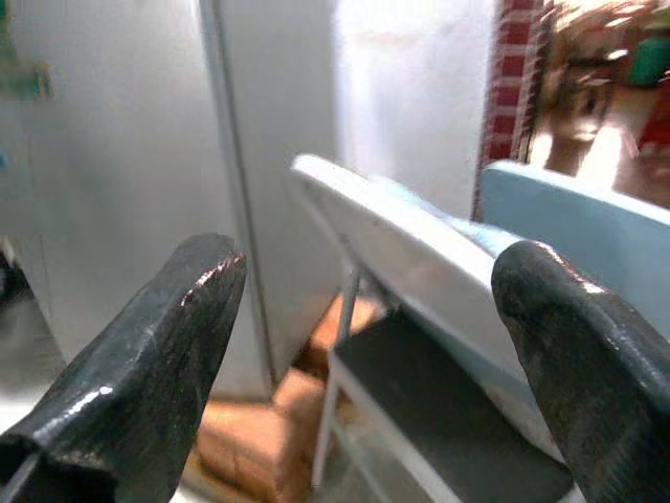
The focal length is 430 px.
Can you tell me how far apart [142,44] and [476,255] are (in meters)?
0.51

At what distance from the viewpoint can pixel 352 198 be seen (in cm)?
34.7

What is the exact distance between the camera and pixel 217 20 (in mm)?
535

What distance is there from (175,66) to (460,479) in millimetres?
625

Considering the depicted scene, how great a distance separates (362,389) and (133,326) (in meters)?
0.62

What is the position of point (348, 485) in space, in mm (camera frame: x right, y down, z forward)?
(28, 499, 874)

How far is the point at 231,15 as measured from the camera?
1.843ft

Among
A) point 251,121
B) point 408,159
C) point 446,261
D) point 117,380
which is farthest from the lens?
point 408,159

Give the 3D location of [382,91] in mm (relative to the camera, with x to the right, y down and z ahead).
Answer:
(101, -329, 886)

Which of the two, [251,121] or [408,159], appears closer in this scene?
[251,121]

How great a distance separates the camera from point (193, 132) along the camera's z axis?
1.903 ft

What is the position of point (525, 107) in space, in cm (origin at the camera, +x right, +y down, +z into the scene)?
(34.4, -25.3, 75.5)

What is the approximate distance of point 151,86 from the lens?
560 millimetres

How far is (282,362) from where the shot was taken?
2.870 ft

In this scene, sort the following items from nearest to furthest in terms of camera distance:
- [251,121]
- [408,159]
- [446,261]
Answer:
[446,261] → [251,121] → [408,159]

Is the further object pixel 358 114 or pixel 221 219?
pixel 358 114

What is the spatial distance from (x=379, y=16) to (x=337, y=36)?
0.323ft

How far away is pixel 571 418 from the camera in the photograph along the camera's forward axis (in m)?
0.07

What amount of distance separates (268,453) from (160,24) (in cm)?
70.6

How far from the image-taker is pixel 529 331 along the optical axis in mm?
86

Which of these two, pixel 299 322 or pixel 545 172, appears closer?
pixel 545 172

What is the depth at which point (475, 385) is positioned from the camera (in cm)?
60.6

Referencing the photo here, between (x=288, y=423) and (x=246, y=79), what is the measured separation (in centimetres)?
62.1
